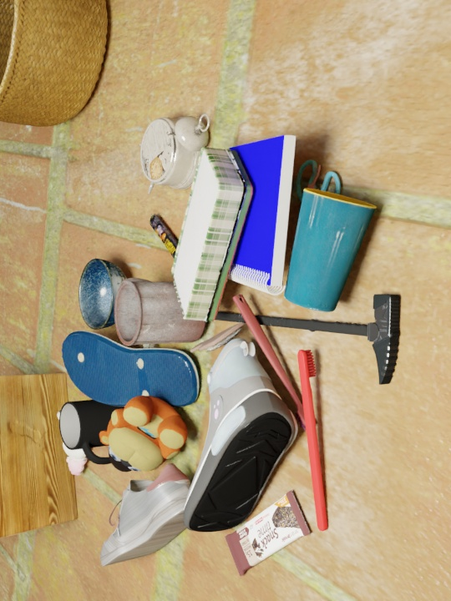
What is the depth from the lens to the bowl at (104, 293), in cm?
124.3
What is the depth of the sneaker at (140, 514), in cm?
113.5
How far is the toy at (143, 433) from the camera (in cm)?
112.8
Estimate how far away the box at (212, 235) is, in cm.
97.9
